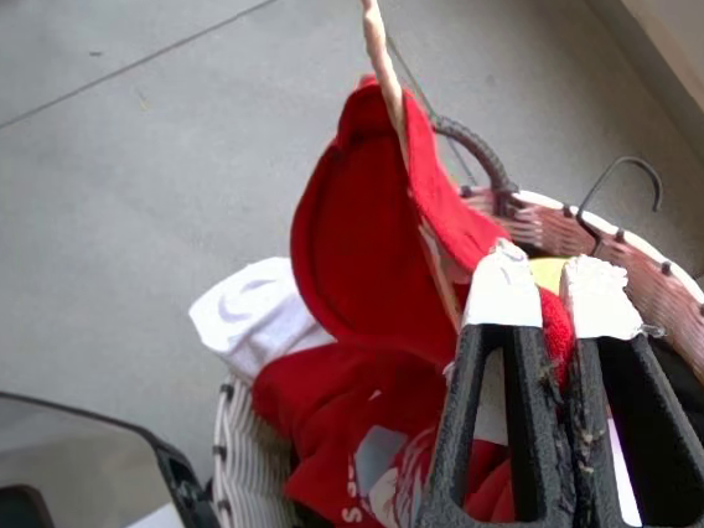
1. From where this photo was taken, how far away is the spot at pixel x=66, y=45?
~116 cm
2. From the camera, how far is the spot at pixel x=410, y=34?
~106 cm
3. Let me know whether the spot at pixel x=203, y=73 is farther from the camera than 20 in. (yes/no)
yes
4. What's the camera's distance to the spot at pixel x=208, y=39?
~112 cm
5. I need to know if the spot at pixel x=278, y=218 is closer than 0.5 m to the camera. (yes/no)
no
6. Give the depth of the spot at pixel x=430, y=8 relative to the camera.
~107 cm
